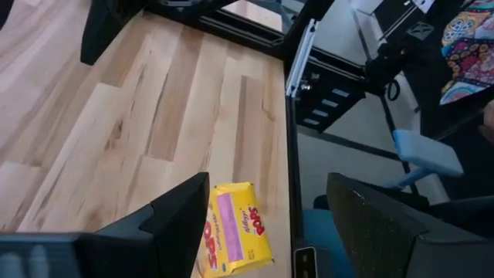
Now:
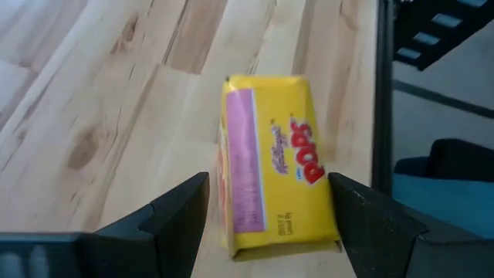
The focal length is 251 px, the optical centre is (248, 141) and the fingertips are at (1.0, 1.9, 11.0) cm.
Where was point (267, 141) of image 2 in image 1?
[239, 218]
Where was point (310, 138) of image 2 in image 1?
[257, 214]
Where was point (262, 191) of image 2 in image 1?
[240, 241]
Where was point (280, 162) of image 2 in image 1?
[246, 227]
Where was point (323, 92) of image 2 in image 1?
[256, 167]
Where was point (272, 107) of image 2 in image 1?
[240, 202]
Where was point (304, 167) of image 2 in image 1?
[256, 228]
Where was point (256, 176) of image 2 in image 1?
[236, 235]
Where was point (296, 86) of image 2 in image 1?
[248, 189]
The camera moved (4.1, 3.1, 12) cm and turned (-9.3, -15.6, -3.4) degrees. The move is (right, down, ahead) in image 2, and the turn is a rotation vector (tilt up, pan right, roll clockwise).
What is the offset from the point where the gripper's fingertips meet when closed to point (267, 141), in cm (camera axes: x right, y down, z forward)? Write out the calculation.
In image 1: (239, 218)
Lens distortion: small
With the camera's turn undone = (239, 218) rotated by (9.3, 15.6, 3.4) degrees = (304, 178)
Parallax in x = 304 − 267 = 37 px
Pixels from centre = 304 − 248 = 56 px
Depth = (focal length × move right − pixels from centre × move ahead) ÷ parallax = (251 × 4.1 − 56 × 12) ÷ 37 = (1029.1 − 672) ÷ 37 = 357.1 ÷ 37 = 9.7 cm
Right of the camera = (x − centre x) × depth ÷ focal length = (267 − 248) × 9.7 ÷ 251 = 0.7 cm
Down from the camera = (y − centre y) × depth ÷ focal length = (141 − 141) × 9.7 ÷ 251 = 0.0 cm
From the fingertips = (right, down, depth) − fingertips = (0.7, 0.0, 9.7) − (1.0, 1.9, 11.0) = (-0.3, -1.9, -1.3) cm
Between the fingers? no
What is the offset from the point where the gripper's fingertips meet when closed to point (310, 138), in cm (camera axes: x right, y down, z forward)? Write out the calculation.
In image 1: (257, 214)
Lens distortion: small
With the camera's turn undone = (257, 214) rotated by (9.3, 15.6, 3.4) degrees = (323, 176)
Parallax in y = 176 − 138 = 38 px
Pixels from centre = 176 − 141 = 35 px
Depth = (focal length × move down − pixels from centre × move ahead) ÷ parallax = (251 × 3.1 − 35 × 12) ÷ 38 = (778.1 − 420) ÷ 38 = 358.1 ÷ 38 = 9.4 cm
Right of the camera = (x − centre x) × depth ÷ focal length = (310 − 248) × 9.4 ÷ 251 = 2.3 cm
Down from the camera = (y − centre y) × depth ÷ focal length = (138 − 141) × 9.4 ÷ 251 = -0.1 cm
From the fingertips = (right, down, depth) − fingertips = (2.3, -0.1, 9.4) − (1.0, 1.9, 11.0) = (1.3, -2.0, -1.6) cm
Between the fingers? no
